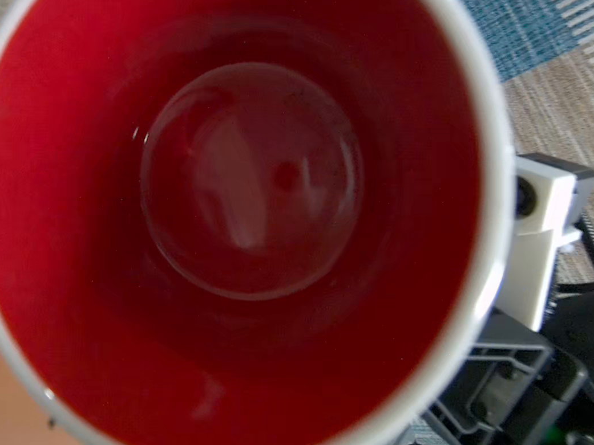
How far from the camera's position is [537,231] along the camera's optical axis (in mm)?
226

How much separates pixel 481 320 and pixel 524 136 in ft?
2.442

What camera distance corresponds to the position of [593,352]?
283 mm

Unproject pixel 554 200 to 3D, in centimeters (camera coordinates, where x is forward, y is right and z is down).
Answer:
(22.0, 11.5, -1.2)

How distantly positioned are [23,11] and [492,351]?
224 mm

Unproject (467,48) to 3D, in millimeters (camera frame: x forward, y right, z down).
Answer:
(55, 21, -21)

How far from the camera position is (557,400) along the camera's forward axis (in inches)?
9.04

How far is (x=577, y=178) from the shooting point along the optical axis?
22.1 centimetres

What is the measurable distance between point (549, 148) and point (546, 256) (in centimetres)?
55.1

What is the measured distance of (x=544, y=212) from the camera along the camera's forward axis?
22.2cm

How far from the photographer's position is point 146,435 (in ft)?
0.203

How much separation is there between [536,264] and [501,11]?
0.619m

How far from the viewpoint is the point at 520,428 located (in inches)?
9.21

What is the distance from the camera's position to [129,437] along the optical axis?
59mm

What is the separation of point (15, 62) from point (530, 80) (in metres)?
0.781

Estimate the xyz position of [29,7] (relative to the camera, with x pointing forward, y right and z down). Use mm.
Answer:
(51, -43, -33)

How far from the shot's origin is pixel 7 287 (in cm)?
5.7
